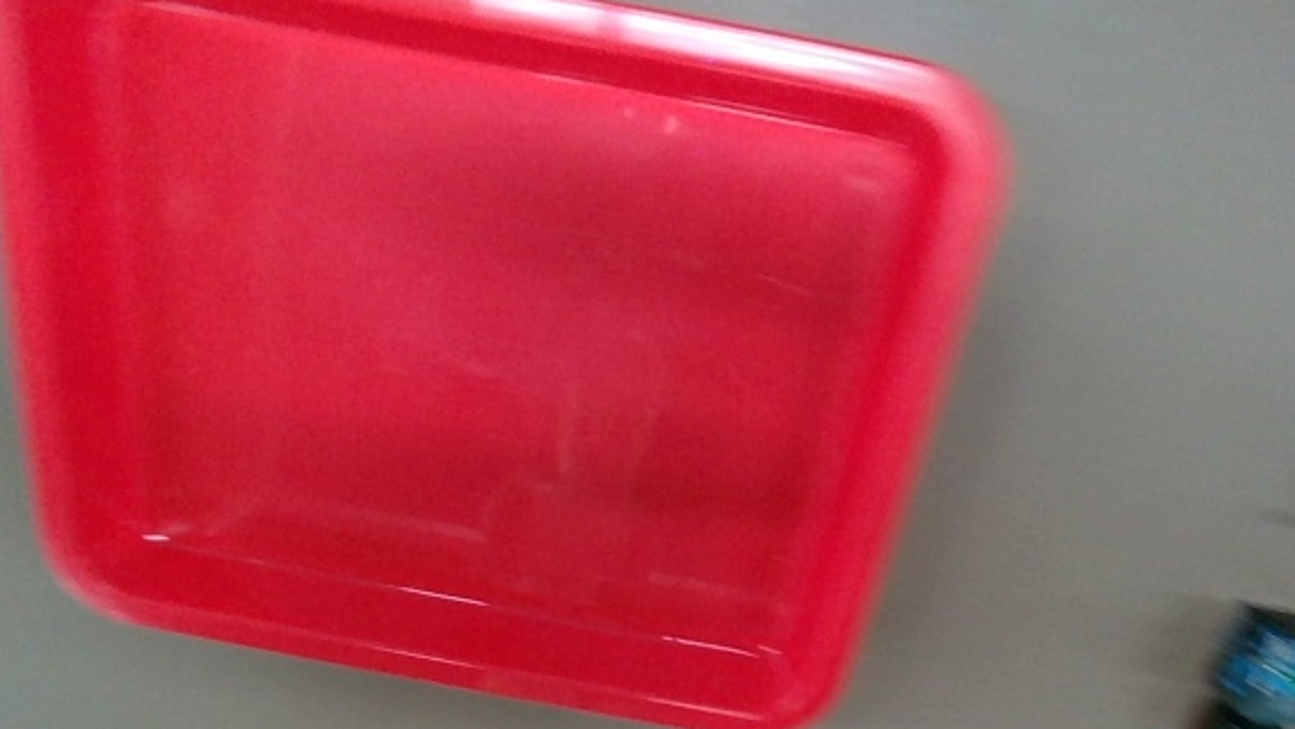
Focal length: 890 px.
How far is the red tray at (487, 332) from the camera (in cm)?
31.4
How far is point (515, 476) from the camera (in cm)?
36.4
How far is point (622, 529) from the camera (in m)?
0.37
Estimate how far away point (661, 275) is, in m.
0.33
